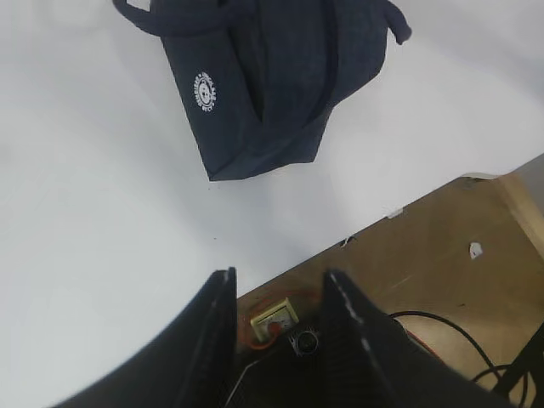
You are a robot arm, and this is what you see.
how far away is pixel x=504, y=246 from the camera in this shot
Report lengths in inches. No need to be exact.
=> 57 in.
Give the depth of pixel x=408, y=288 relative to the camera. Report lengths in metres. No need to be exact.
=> 1.35 m.
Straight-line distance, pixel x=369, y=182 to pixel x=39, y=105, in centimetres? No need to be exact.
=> 38 cm.
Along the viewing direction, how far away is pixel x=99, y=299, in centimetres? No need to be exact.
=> 41 cm.
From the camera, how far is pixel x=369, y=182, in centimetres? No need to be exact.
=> 50 cm.
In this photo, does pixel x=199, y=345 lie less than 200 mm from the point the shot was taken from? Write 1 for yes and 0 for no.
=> 1
